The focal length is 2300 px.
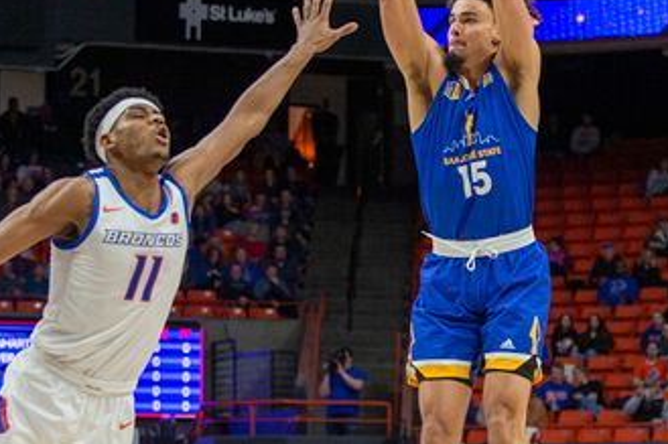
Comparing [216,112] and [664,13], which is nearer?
[664,13]

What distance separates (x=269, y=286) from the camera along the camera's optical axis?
32.0m

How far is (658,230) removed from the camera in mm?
32023

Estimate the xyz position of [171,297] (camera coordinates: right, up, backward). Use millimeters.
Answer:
(-635, -295, -9125)

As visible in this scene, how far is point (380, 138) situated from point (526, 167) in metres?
27.9

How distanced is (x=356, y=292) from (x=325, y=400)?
5.13 meters

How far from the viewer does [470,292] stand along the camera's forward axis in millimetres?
9579

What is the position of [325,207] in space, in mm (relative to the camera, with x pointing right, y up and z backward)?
(-124, 221, -35997)

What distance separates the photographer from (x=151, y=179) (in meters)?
8.99

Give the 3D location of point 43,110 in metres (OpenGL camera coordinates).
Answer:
(-4.38, 1.69, -35.30)

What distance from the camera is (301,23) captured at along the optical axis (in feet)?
33.7

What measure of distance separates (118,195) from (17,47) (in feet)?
76.2

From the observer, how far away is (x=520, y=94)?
31.6 feet

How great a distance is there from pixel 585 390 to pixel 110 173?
20152mm

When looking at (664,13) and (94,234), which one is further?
(664,13)

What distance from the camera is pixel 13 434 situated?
8.86m

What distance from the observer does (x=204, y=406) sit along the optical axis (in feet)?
94.5

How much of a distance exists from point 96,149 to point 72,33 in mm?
23224

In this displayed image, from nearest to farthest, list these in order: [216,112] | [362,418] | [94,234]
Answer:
[94,234], [362,418], [216,112]

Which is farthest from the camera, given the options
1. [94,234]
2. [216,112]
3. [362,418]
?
[216,112]

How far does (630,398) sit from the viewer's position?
92.8 feet

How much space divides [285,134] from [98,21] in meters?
6.42
